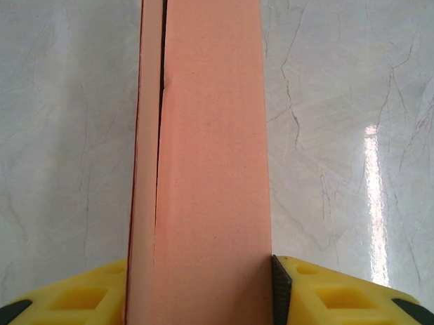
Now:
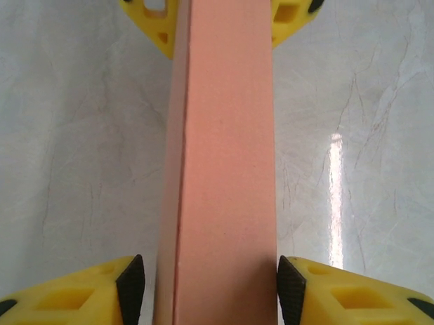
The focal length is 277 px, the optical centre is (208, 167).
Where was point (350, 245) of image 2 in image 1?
[401, 254]
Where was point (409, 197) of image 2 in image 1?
out of view
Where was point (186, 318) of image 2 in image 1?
moved
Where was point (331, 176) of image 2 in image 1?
[373, 180]
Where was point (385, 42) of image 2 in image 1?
[425, 29]
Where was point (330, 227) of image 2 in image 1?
[376, 235]
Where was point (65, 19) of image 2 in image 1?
[92, 42]
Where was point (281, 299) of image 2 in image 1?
on the gripper
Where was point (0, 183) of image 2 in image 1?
[43, 206]
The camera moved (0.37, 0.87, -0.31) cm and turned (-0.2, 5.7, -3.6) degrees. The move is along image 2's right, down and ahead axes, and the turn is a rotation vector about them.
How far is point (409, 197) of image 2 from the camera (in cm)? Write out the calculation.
Same point in image 1: out of view, so can't triangulate
Depth by eye: about 20.7 cm
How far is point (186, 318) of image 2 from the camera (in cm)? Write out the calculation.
Same point in image 1: it moved, so can't triangulate
Depth by eye: about 7.8 cm
